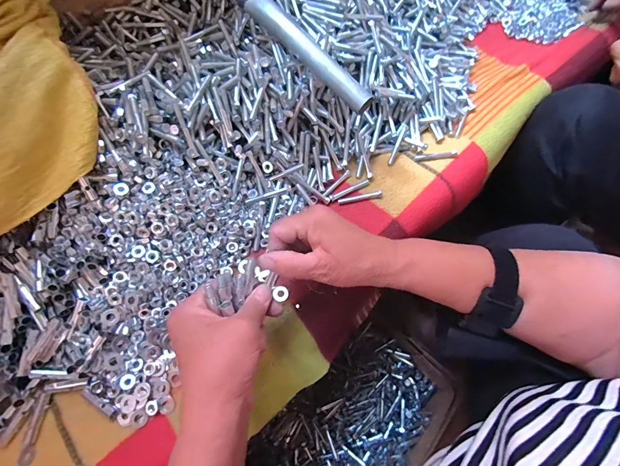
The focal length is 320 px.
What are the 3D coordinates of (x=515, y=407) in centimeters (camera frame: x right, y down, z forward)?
(17.2, 14.6, 26.8)

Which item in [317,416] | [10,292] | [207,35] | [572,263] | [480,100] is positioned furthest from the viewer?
[317,416]

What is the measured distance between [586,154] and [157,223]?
0.58 m

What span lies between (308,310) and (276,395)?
3.68 inches

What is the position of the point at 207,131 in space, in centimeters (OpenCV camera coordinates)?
(-12.3, -12.2, 38.2)

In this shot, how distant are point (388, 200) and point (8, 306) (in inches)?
16.97

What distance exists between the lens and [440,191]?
422mm

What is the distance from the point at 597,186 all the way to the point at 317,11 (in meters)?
0.47

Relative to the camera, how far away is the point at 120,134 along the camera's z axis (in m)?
0.34

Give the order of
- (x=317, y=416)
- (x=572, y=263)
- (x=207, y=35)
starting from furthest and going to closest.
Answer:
1. (x=317, y=416)
2. (x=207, y=35)
3. (x=572, y=263)

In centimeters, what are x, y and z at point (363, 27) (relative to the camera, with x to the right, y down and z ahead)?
(7.3, -28.1, 43.7)

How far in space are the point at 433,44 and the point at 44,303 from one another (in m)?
0.62

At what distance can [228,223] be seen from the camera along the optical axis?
377 millimetres

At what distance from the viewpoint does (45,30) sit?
0.30m

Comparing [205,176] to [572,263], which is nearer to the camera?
[572,263]

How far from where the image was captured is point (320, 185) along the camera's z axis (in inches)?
16.28

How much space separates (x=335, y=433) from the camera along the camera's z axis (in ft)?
1.85

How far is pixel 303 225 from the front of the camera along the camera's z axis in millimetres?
286

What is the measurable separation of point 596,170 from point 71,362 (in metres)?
0.70

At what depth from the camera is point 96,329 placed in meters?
0.33

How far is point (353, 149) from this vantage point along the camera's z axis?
0.43 meters

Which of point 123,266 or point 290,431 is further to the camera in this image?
point 290,431

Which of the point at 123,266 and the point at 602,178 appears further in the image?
the point at 602,178
